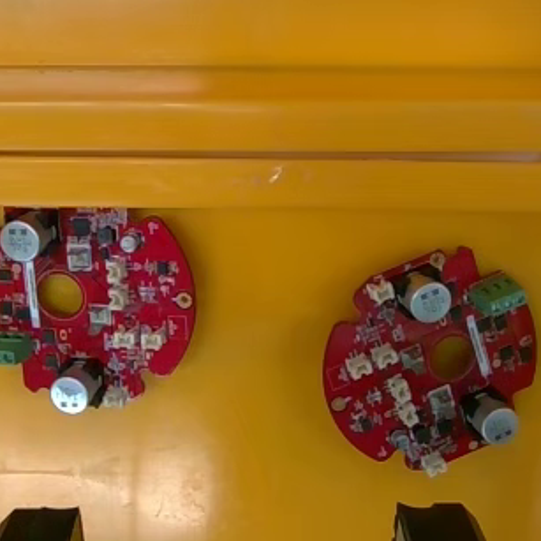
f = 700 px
How wide is the circuit board at <383, 381> where the fingers would close on it?
9.0 cm.
What's the depth of the circuit board at <383, 381> in this frame?
27.6 cm.
